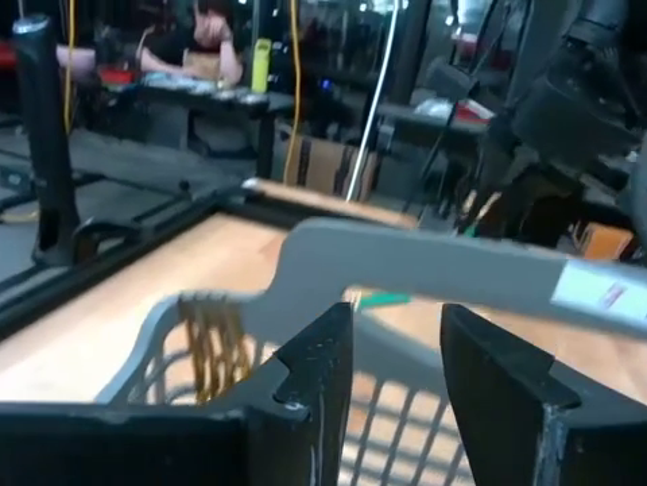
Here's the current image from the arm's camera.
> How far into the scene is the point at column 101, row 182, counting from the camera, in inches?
115.5 in
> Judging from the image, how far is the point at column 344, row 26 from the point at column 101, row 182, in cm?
201.9 cm
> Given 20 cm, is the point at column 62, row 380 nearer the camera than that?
no
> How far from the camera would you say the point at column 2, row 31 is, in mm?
3417 mm
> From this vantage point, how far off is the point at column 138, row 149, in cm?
364.9 cm
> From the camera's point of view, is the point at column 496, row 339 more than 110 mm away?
no
